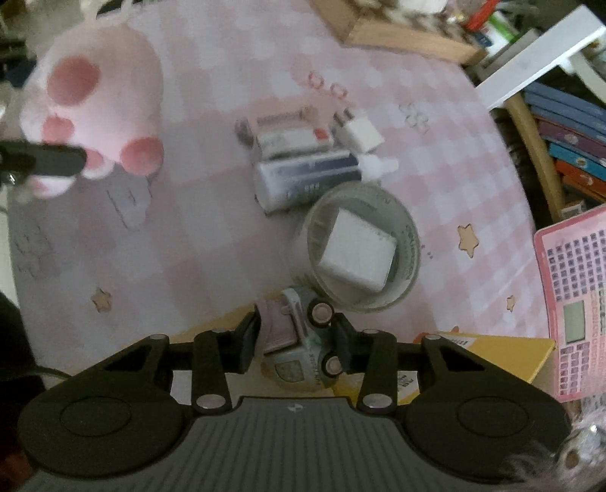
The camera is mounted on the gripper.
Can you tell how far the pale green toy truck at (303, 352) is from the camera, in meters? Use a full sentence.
In this image, the depth of the pale green toy truck at (303, 352) is roughly 0.127 meters.
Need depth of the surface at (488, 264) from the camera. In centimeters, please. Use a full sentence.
The surface at (488, 264) has a depth from the camera of 26.1 centimeters.
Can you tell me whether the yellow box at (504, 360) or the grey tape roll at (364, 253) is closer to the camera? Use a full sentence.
From the camera's viewpoint, the closer of the yellow box at (504, 360) and the grey tape roll at (364, 253) is the yellow box.
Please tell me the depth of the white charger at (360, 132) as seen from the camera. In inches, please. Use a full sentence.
From the viewpoint of this photo, the white charger at (360, 132) is 8.1 inches away.
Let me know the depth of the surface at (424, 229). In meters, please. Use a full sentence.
The surface at (424, 229) lies at roughly 0.240 meters from the camera.
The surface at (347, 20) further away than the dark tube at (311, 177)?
yes
